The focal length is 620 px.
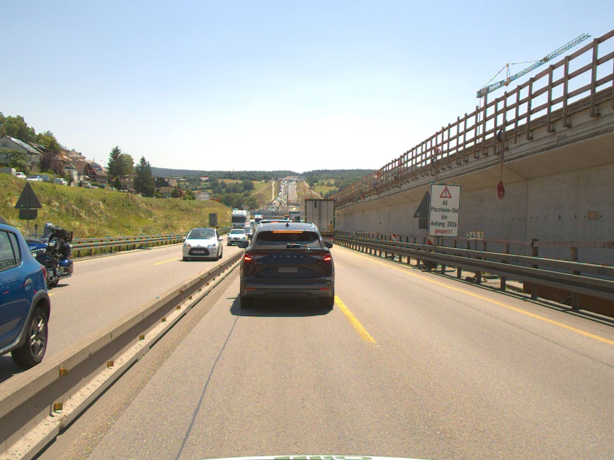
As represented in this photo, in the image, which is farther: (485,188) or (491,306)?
(485,188)

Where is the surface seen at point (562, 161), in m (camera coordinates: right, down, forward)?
(8.16, -2.09, 20.01)

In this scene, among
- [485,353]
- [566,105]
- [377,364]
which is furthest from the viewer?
[566,105]

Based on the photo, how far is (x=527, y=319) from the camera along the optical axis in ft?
35.1

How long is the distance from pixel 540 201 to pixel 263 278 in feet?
49.5

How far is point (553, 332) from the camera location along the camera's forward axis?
31.1 ft

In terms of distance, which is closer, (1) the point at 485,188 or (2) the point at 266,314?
(2) the point at 266,314

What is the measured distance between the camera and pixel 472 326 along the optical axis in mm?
9768

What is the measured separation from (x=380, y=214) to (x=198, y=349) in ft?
170

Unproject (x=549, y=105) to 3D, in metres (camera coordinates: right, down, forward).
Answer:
(7.50, -3.67, 19.35)

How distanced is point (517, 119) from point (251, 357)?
17.6 m

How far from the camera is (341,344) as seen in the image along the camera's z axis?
8237 millimetres

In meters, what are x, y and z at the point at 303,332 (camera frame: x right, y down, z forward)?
(-0.06, 1.45, 9.17)

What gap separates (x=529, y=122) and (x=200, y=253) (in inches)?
637

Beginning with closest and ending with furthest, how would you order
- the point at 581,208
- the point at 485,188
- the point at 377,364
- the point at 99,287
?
the point at 377,364 → the point at 99,287 → the point at 581,208 → the point at 485,188

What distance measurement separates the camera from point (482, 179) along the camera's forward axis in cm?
2772

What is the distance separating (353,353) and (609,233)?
13286 millimetres

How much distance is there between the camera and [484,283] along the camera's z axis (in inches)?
712

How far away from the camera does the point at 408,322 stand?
10.2m

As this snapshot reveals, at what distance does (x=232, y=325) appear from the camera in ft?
31.8

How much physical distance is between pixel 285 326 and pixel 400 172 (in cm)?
3464

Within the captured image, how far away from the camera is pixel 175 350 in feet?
25.2

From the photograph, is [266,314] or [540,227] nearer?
[266,314]
